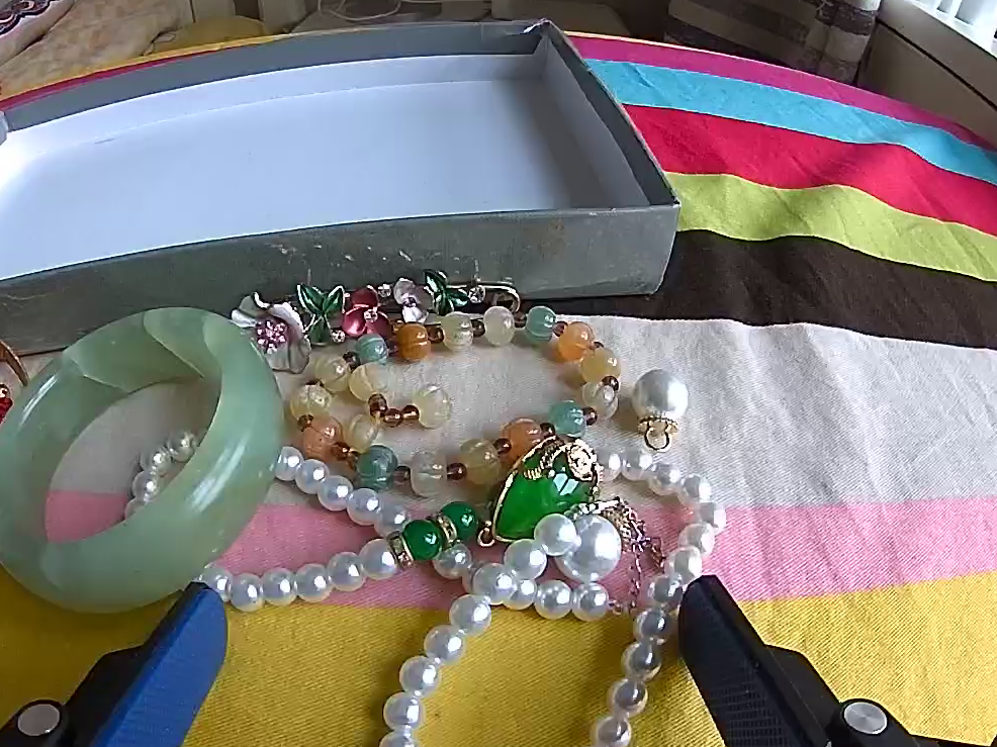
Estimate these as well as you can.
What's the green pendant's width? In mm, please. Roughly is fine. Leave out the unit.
13
